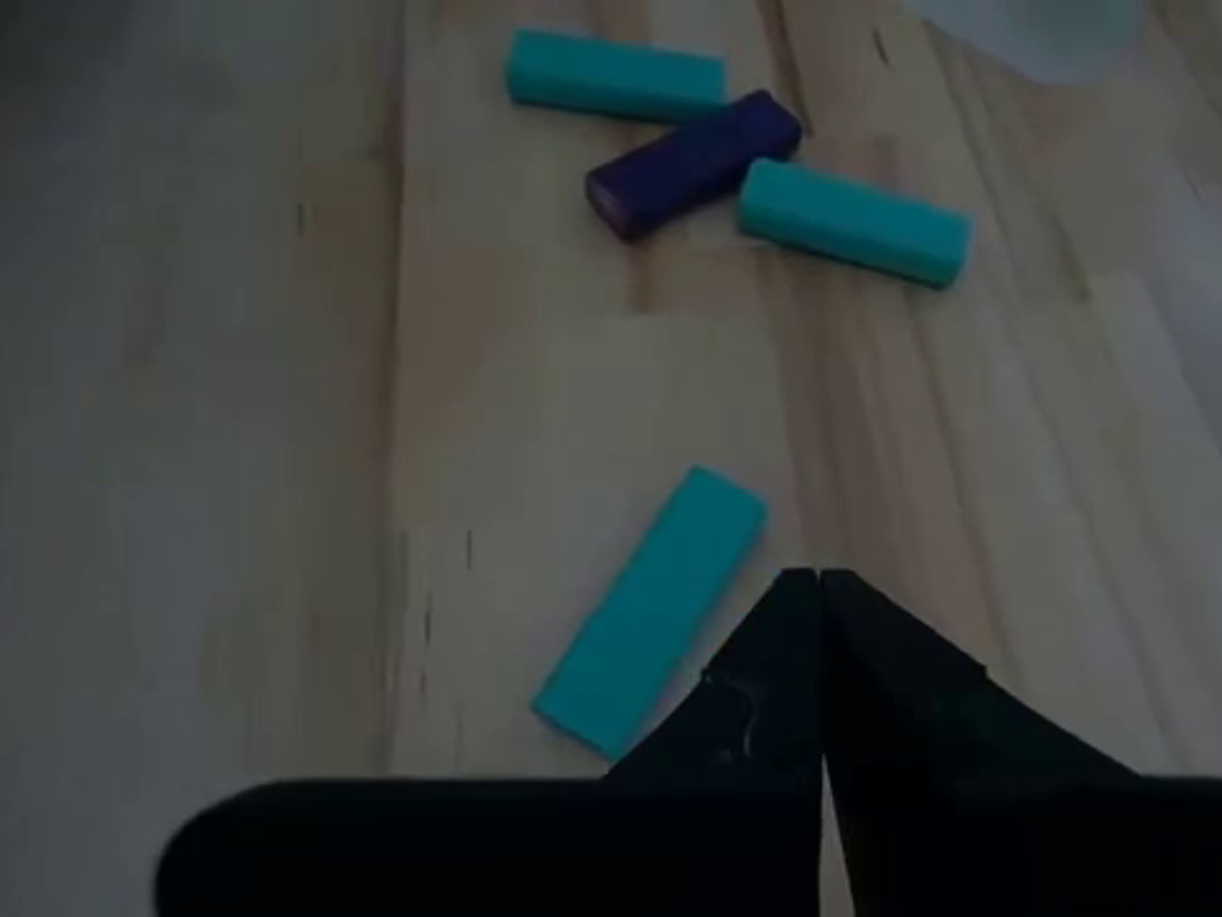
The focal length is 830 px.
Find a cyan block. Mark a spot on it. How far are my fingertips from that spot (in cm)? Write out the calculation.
Where the fingertips would meet: pixel (815, 606), depth ~ 10.9 cm
Cyan block: pixel (596, 699), depth ~ 19.6 cm
Forward = object depth - fingertip depth = 19.6 - 10.9 = 8.7 cm
Right of the fingertips ~ -4.4 cm
Down from the fingertips ~ 3.7 cm
Distance = sqrt(forward**2 + right**2 + down**2) = sqrt(8.7**2 + (-4.4)**2 + 3.7**2) = 10.4 cm
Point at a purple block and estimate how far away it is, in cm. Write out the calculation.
Pixel: (683, 169)
Opposite edges: (677, 127), (713, 198)
Size in the image = sqrt((713 - 677)**2 + (198 - 127)**2) = 80 px
Physical size ~ 2.7 cm
Distance from the camera = focal length * physical size / size in the image = 830 * 2.7 / 80 = 28.0 cm
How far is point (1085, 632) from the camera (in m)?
0.230
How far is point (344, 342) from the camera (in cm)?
24.5
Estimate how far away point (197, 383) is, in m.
0.233
